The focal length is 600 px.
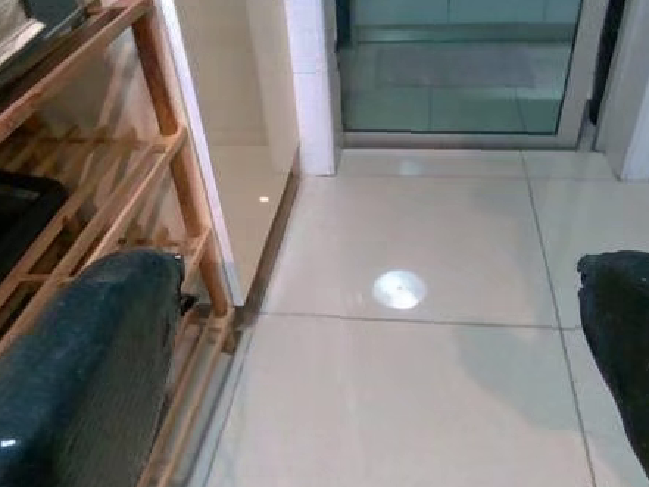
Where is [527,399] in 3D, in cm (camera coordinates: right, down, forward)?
(30.9, 23.7, 91.5)

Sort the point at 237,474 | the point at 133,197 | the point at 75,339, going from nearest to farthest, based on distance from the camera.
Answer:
the point at 75,339 < the point at 133,197 < the point at 237,474

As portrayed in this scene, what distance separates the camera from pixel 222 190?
0.880 m

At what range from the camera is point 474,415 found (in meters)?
0.903

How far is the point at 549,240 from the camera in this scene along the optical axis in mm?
1175

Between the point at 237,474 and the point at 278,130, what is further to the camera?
the point at 278,130

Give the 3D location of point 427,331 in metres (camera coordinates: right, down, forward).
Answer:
(0.175, 0.150, 1.023)

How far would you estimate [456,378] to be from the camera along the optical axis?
95.0cm

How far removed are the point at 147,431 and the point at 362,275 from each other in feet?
3.487

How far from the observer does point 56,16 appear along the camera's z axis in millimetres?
538

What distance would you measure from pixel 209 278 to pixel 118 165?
245 mm

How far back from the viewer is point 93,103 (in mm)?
748

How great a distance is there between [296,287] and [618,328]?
1054mm

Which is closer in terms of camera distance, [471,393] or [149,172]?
[149,172]

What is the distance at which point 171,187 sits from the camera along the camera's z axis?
2.653ft

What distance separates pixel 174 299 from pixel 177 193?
0.751 m

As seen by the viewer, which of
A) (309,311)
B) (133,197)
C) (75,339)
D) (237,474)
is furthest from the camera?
(309,311)

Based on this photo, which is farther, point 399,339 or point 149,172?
point 399,339

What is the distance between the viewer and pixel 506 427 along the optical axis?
0.886m

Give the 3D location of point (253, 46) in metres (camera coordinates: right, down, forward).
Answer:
(-0.117, -0.326, 0.970)

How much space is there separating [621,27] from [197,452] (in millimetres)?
1157

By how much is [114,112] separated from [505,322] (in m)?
0.706

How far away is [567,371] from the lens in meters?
0.942
